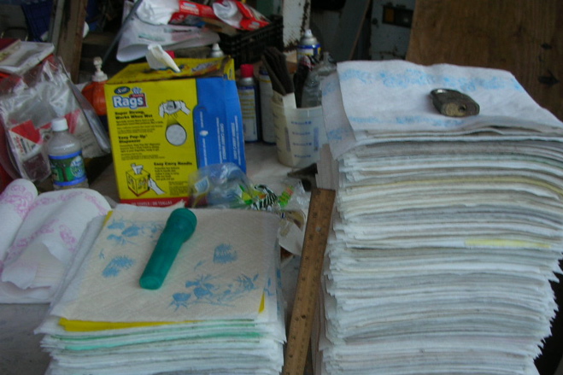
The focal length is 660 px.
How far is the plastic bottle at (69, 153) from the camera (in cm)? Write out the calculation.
Edges: (57, 118), (71, 188)
Actual size: about 16.1 cm
Apparent size = sqrt((71 - 57)^2 + (188 - 118)^2) = 71 px
Depth = focal length * actual size / apparent size = 660 * 16.1 / 71 = 149.7 cm
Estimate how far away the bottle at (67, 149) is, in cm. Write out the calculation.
Edges: (57, 118), (71, 188)
Actual size: about 16.1 cm
Apparent size = sqrt((71 - 57)^2 + (188 - 118)^2) = 71 px
Depth = focal length * actual size / apparent size = 660 * 16.1 / 71 = 149.7 cm
